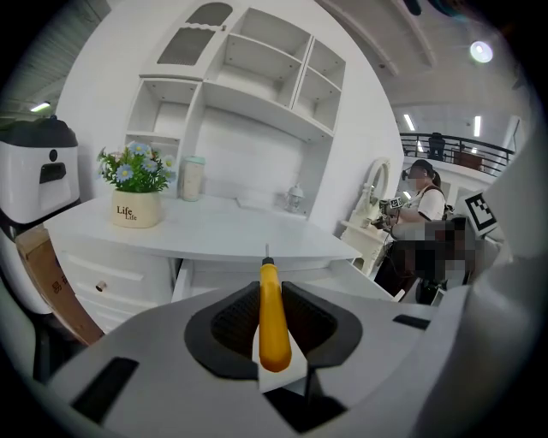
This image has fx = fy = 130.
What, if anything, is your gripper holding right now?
My gripper is holding a tool with a yellow handle and a thin metal shaft.
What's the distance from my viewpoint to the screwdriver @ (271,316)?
approximately 8.2 centimeters
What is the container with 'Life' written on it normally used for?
Holding plants or flowers
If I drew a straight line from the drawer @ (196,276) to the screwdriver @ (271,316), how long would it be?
approximately 31.0 centimeters
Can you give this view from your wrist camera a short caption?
Gripper facing a white desk with shelves
